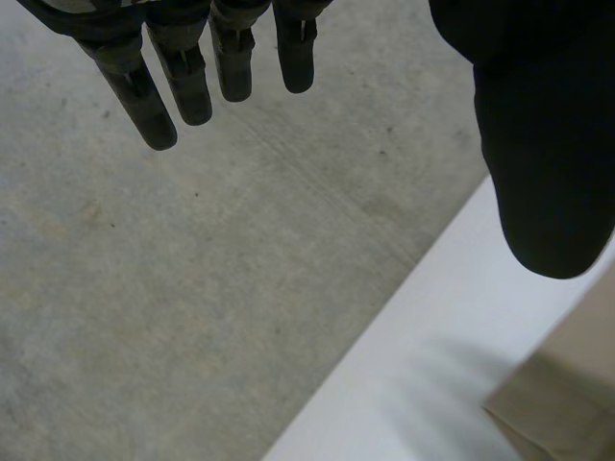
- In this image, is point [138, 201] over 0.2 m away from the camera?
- yes
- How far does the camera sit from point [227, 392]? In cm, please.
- 53 cm
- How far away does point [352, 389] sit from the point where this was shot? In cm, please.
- 47 cm
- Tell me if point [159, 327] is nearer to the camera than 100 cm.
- yes
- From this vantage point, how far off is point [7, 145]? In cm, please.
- 52 cm
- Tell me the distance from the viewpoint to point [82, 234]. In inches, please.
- 21 in
